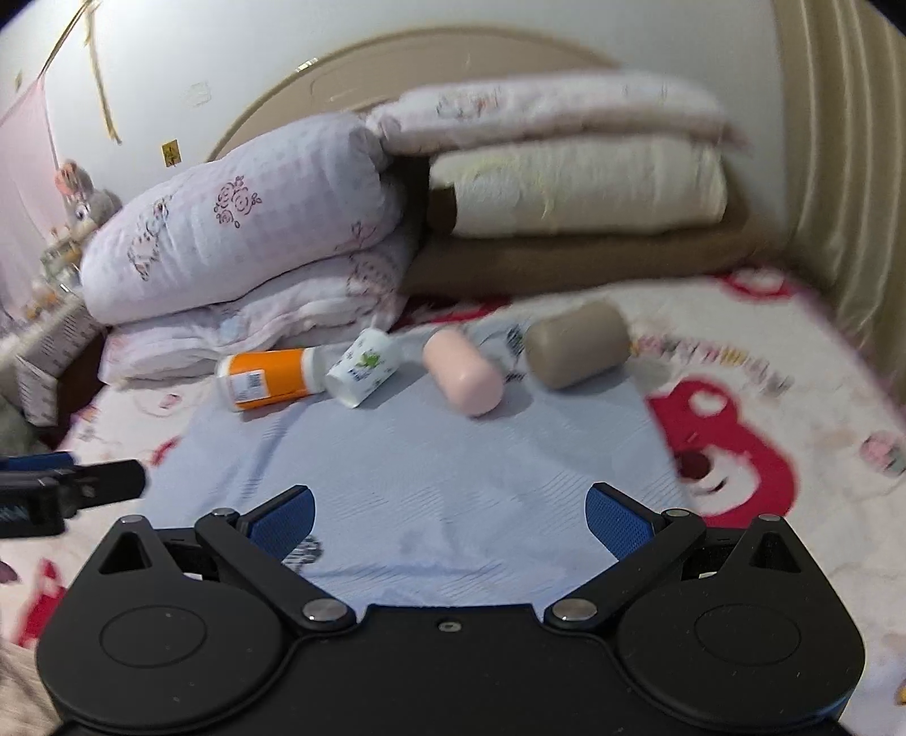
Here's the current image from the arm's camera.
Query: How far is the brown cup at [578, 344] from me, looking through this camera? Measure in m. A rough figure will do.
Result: about 0.42 m
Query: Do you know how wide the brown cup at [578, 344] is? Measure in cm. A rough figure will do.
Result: about 8 cm
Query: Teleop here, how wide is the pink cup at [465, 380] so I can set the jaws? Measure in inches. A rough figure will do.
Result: about 2 in
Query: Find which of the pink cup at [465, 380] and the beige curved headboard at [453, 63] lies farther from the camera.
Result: the beige curved headboard
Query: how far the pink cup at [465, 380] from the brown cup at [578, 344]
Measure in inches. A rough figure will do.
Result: about 5 in
